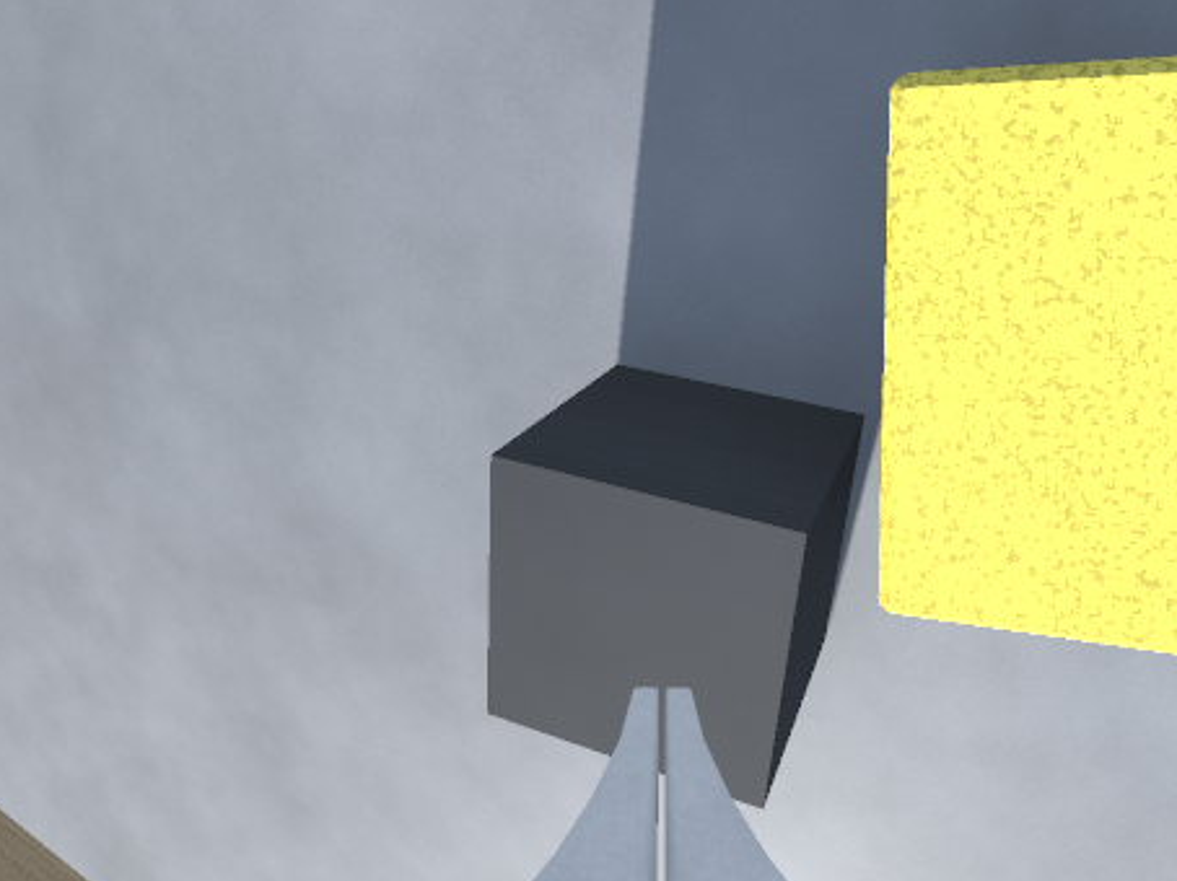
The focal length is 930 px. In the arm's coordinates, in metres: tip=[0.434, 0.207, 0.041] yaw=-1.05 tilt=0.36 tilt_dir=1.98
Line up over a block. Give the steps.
Block: pixel (667, 563)
Spot straight below the gripper: (848, 383)
Gap right in the picture ≈ -0.019 m
Gap up in the picture ≈ -0.015 m
Picture right, in the arm's axes = (cos(yaw), sin(yaw)) = (cos(-1.05), sin(-1.05)) = (0.498, -0.867)
Picture up, in the arm's axes = (-sin(yaw), cos(yaw)) = (0.867, 0.498)
Move = gap right × picture right + gap up × picture up = -0.019 × (0.498, -0.867) + (-0.015) × (0.867, 0.498) = (-0.022, 0.009) m
Goal = tip + move = (0.434, 0.207) + (-0.022, 0.009) = (0.412, 0.216) m
Length of the move = √((-0.022)² + 0.009²) = 0.024 m
Lined up already (within 0.02 m)? 0.024 ≥ 0.02, so no
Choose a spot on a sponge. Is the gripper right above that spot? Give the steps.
Sponge: pixel (1108, 338)
Spot straight below the gripper: (848, 383)
Gap right in the picture ≈ 0.041 m
Gap up in the picture ≈ 0.025 m
Picture right, in the arm's axes = (cos(yaw), sin(yaw)) = (cos(-1.05), sin(-1.05)) = (0.498, -0.867)
Picture up, in the arm's axes = (-sin(yaw), cos(yaw)) = (0.867, 0.498)
Move = gap right × picture right + gap up × picture up = 0.041 × (0.498, -0.867) + 0.025 × (0.867, 0.498) = (0.042, -0.023) m
Goal = tip + move = (0.434, 0.207) + (0.042, -0.023) = (0.476, 0.184) m
Length of the move = √(0.042² + (-0.023)²) = 0.048 m
Lined up (within 0.02 m)? 0.048 ≥ 0.02, so no
